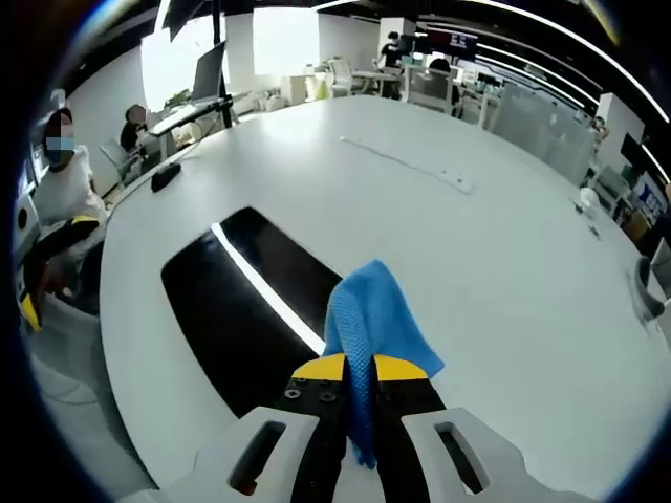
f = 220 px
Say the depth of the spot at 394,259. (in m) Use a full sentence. The spot at 394,259 lies at roughly 0.232 m from the camera.
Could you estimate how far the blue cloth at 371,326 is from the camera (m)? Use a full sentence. The picture puts the blue cloth at 371,326 at a depth of 0.121 m.
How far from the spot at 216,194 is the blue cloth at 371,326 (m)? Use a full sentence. The Euclidean distance from the blue cloth at 371,326 to the spot at 216,194 measures 0.335 m.
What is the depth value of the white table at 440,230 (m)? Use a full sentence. The depth at the white table at 440,230 is 0.264 m.
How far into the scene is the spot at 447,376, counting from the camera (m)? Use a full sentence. From where the picture was taken, the spot at 447,376 is about 0.153 m away.
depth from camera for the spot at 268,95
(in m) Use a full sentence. From the viewpoint of this photo, the spot at 268,95 is 3.560 m away.
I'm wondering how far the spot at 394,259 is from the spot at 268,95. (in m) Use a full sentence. A straight line from the spot at 268,95 to the spot at 394,259 would be 5.108 m long.
